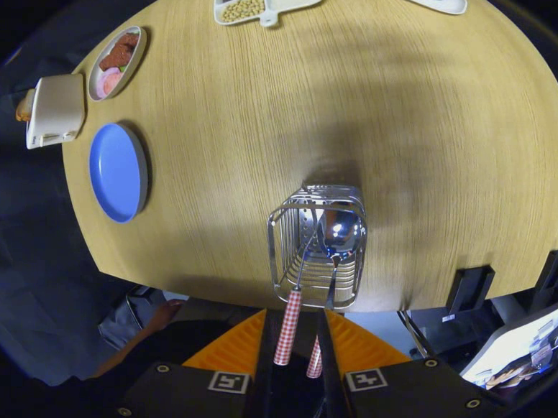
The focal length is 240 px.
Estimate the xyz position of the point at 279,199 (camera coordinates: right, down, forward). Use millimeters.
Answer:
(0, -14, 287)

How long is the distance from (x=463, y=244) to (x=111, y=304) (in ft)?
4.207

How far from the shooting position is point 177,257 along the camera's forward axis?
0.400m

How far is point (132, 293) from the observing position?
0.851 metres

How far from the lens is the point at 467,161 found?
192mm

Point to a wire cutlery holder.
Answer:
(312, 248)

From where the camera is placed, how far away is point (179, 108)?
29.5cm

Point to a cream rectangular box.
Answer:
(55, 110)

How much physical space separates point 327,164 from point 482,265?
10.19 inches

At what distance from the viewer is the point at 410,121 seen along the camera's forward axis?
204mm

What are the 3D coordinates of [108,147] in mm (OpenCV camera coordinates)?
(-342, -144, 367)

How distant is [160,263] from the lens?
431mm

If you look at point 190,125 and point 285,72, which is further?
point 190,125

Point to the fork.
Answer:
[295,295]

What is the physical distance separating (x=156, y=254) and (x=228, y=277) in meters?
0.178

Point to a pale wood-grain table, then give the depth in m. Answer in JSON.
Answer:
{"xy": [402, 108], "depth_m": 0.202}

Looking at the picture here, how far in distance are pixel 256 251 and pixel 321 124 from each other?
210 mm

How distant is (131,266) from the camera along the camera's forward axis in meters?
0.494

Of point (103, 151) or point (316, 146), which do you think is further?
point (103, 151)

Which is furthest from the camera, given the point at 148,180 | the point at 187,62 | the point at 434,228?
the point at 148,180

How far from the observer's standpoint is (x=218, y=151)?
0.295 metres
